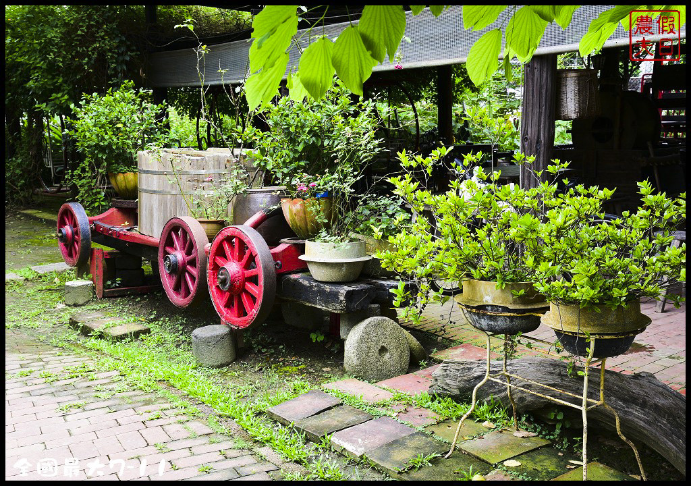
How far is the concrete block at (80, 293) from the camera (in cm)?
753.1
